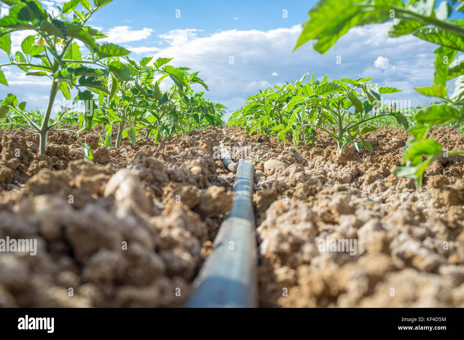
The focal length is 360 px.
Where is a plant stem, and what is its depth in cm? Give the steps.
Location: (47, 117)
Edges: (40, 153), (57, 63)
Apparent size = √((57 - 40)² + (153 - 63)²) = 92 px
Real size ≈ 20.0 cm
Depth = focal length × real size / apparent size = 360 × 20.0 / 92 = 78.3 cm
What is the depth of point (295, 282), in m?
0.460
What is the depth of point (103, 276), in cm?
37.8
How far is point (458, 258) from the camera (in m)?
0.454
